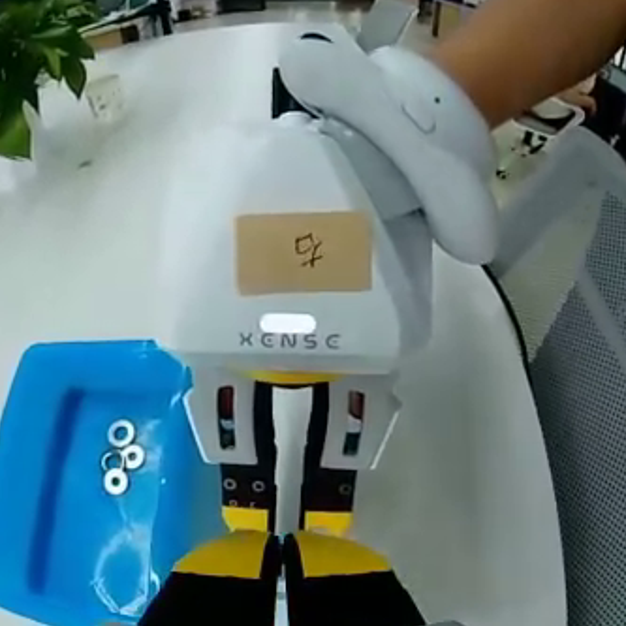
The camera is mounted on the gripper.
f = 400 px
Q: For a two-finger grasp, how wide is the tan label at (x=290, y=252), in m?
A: 0.015m.
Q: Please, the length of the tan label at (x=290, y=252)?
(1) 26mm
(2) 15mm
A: 1
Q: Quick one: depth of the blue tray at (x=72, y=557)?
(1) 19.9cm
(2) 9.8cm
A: 1
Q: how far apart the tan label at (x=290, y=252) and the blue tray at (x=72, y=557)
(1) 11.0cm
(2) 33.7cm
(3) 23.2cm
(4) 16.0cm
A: 3
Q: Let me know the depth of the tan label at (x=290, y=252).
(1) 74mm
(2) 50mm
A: 1
